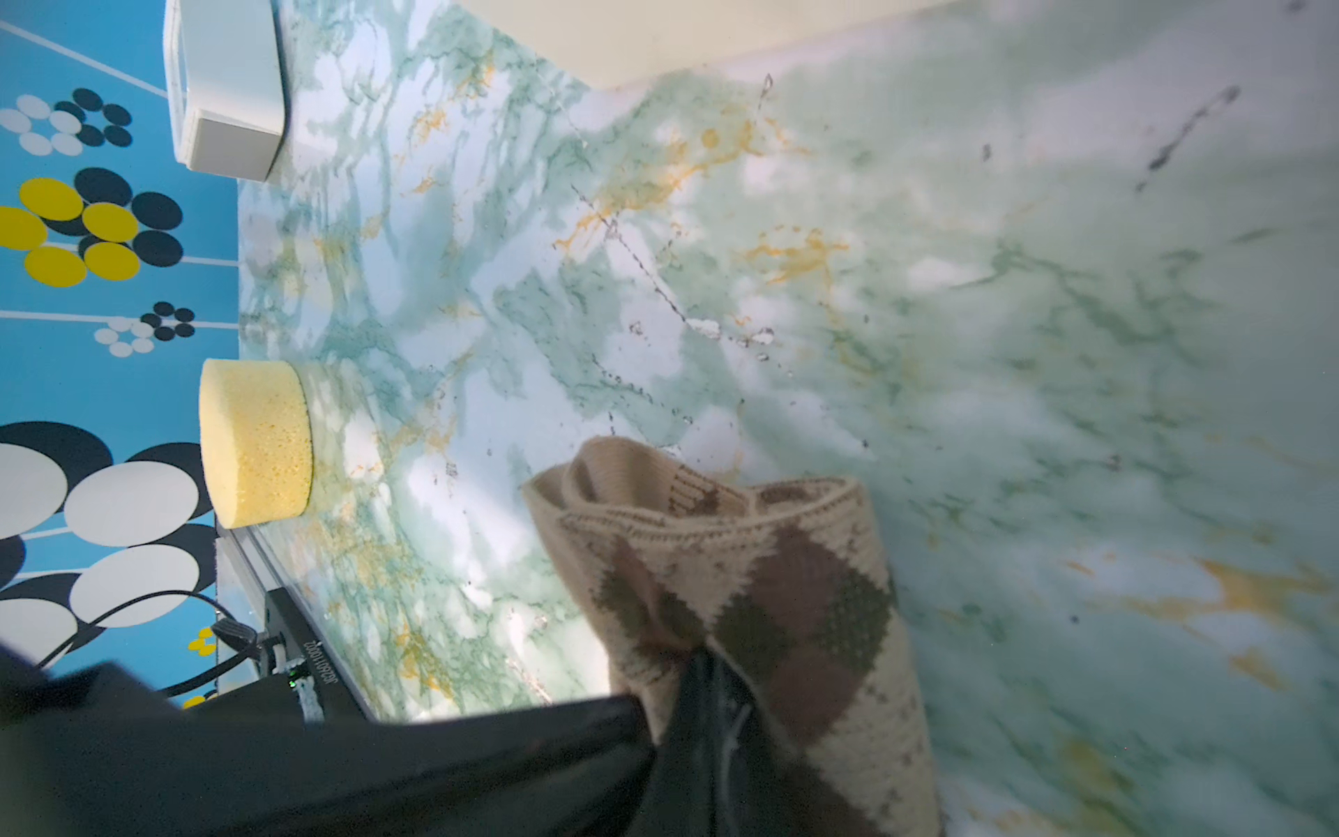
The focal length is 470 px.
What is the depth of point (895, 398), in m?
0.094
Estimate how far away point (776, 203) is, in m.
0.106
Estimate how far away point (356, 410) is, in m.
0.255
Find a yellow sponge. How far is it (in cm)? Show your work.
Location: (253, 441)
Opposite edges: (247, 361), (265, 522)
Apparent size = √((265 − 247)² + (522 − 361)²) = 162 px
Physical size ≈ 9.7 cm
Distance from the camera = focal length × physical size / apparent size = 470 × 9.7 / 162 = 28.1 cm
